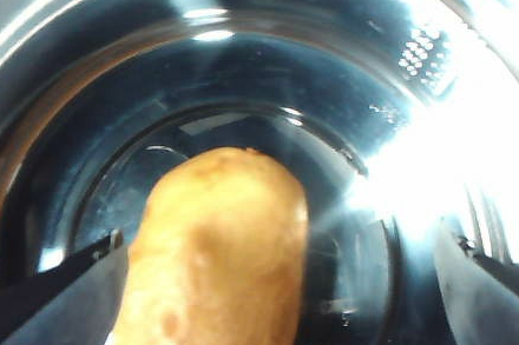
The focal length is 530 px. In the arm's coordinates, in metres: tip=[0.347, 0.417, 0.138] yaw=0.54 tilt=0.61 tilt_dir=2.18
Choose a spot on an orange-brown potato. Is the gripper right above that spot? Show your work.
Orange-brown potato: at (210, 287)
Going straight down, the gripper lands at: (285, 248)
Gap right in the picture ≈ -0.020 m
Gap up in the picture ≈ -0.011 m
Picture right, in the arm's axes = (cos(yaw), sin(yaw)) = (cos(0.54), sin(0.54)) = (0.858, 0.514)
Picture up, in the arm's axes = (-sin(yaw), cos(yaw)) = (-0.514, 0.858)
Move = gap right × picture right + gap up × picture up = -0.020 × (0.858, 0.514) + (-0.011) × (-0.514, 0.858) = (-0.012, -0.020) m
New position = tip + move = (0.347, 0.417) + (-0.012, -0.020) = (0.335, 0.397) m
Distance to move = √((-0.012)² + (-0.020)²) = 0.023 m
Lined up (within 0.02 m)? 0.023 ≥ 0.02, so no
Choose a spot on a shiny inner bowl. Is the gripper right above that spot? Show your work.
Shiny inner bowl: at (253, 4)
Going straight down, the gripper lands at: (285, 248)
Gap right in the picture ≈ -0.013 m
Gap up in the picture ≈ 0.087 m
Picture right, in the arm's axes = (cos(yaw), sin(yaw)) = (cos(0.54), sin(0.54)) = (0.858, 0.514)
Picture up, in the arm's axes = (-sin(yaw), cos(yaw)) = (-0.514, 0.858)
Move = gap right × picture right + gap up × picture up = -0.013 × (0.858, 0.514) + 0.087 × (-0.514, 0.858) = (-0.056, 0.068) m
New position = tip + move = (0.347, 0.417) + (-0.056, 0.068) = (0.291, 0.485) m
Distance to move = √((-0.056)² + 0.068²) = 0.088 m
Lined up (within 0.02 m)? 0.088 ≥ 0.02, so no
